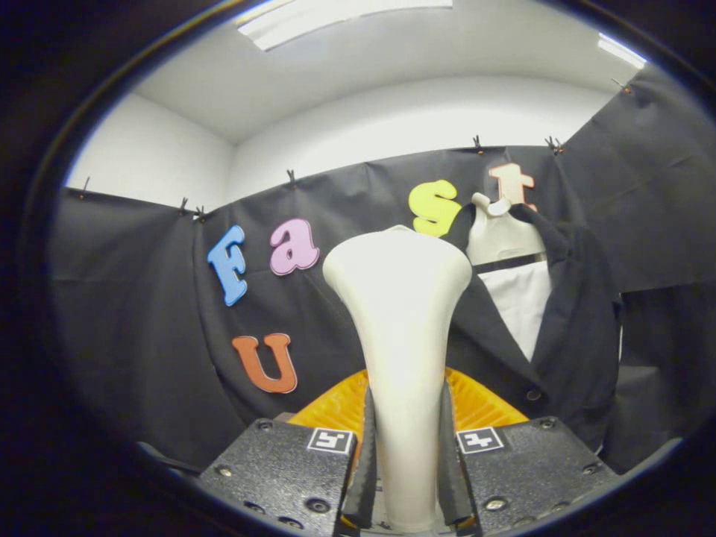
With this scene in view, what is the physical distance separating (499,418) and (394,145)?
1133mm

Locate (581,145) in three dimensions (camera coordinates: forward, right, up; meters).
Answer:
(0.474, 0.799, 0.569)

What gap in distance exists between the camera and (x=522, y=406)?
222mm

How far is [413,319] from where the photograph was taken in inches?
4.57

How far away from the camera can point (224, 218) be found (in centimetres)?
98.6

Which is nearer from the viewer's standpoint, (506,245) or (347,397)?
(347,397)

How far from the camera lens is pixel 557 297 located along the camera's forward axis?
0.25 metres

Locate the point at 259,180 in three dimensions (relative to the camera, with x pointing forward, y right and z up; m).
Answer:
(1.270, -0.627, 0.596)

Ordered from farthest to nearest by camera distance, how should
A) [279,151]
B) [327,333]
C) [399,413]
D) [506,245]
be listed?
[279,151] → [327,333] → [506,245] → [399,413]

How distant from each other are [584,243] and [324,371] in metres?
0.86

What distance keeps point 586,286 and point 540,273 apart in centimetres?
9.2

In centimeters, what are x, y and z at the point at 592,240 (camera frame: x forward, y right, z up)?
(25.8, 39.2, 6.0)

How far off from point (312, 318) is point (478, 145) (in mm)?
1037

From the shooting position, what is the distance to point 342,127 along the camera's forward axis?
113.8 centimetres

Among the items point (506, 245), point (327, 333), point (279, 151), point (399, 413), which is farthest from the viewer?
point (279, 151)

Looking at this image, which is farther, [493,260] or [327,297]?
[327,297]

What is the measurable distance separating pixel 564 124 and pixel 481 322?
1422mm

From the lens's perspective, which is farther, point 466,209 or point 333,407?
point 466,209

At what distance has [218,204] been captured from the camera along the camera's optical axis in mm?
1484

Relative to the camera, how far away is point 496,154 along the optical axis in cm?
79.8

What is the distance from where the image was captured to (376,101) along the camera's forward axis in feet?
3.60

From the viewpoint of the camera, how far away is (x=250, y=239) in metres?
0.92

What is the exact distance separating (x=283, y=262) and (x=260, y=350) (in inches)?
15.73
